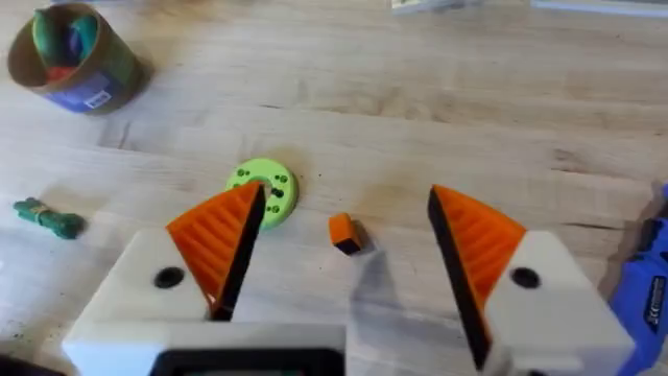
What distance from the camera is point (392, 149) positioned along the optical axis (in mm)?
470

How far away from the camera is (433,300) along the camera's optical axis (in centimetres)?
40.7

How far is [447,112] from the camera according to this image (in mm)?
473

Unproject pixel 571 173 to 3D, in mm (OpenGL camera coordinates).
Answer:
(257, 10, -422)

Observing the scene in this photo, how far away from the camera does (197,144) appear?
0.524 metres

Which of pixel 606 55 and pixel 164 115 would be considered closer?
pixel 606 55

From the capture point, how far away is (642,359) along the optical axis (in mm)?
326

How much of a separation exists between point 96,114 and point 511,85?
1.892 ft

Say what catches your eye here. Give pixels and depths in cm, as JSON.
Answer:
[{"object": "orange wedge", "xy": [344, 232], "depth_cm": 37.1}]

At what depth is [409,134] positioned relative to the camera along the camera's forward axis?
0.472 m

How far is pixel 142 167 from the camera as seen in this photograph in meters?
0.528

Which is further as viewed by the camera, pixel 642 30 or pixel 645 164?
pixel 642 30

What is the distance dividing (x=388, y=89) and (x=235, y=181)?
0.751ft

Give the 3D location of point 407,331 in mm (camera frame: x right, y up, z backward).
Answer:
(73, -156, -402)

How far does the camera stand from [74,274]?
0.495m

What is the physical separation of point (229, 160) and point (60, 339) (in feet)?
0.987

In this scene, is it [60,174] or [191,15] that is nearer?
[60,174]

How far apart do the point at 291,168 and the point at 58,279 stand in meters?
0.337
